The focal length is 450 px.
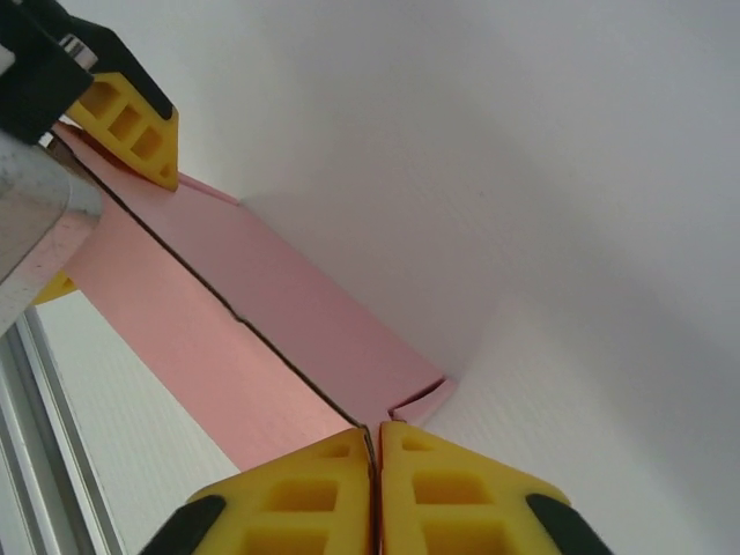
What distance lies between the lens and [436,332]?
20.8cm

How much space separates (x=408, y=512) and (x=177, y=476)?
0.712 feet

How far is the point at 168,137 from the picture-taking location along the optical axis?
16.5 cm

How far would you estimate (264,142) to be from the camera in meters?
0.253

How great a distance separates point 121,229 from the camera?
12.5 cm

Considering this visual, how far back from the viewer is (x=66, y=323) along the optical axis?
27.5 centimetres

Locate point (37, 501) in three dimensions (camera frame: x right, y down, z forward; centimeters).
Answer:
(-19.4, 13.0, 25.9)

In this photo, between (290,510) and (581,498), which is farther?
(581,498)

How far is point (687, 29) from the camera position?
19.7 cm

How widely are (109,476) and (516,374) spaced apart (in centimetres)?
22.5

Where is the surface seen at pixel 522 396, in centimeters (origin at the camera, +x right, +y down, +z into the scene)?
(6.4, 5.1, 19.2)

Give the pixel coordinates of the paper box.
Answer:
(231, 324)

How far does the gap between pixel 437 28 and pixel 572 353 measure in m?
0.175

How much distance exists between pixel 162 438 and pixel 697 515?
0.246 metres

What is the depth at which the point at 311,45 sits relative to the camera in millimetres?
254

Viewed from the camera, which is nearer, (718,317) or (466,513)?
(466,513)

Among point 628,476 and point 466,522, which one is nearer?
point 466,522

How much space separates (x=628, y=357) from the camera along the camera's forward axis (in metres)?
0.183
